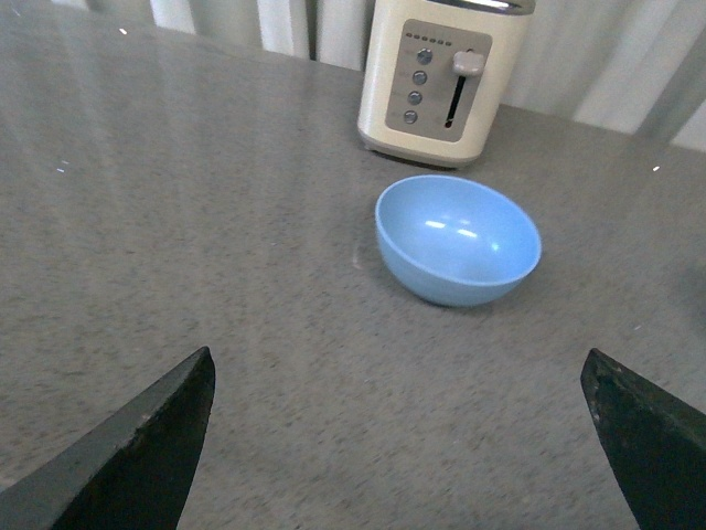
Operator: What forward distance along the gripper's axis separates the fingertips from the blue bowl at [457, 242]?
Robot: About 11.4in.
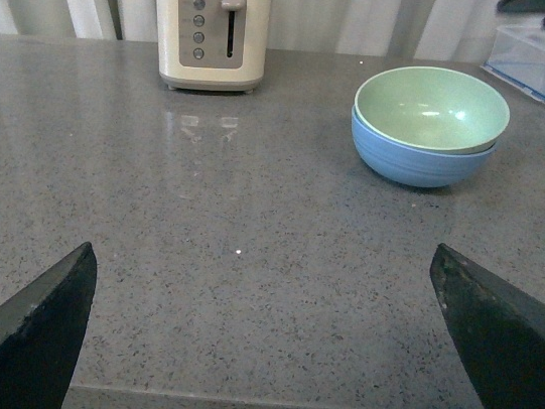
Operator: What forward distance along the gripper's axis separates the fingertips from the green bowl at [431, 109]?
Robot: About 13.1in.
